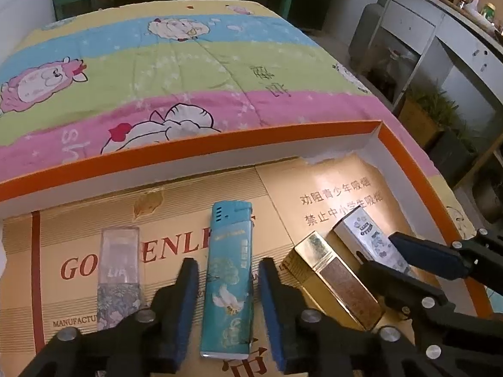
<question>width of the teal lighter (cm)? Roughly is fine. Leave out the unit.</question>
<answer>2</answer>
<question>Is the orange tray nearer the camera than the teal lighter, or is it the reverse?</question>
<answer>teal lighter</answer>
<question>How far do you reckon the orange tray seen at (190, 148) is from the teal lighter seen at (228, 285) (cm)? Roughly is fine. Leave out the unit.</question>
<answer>8</answer>
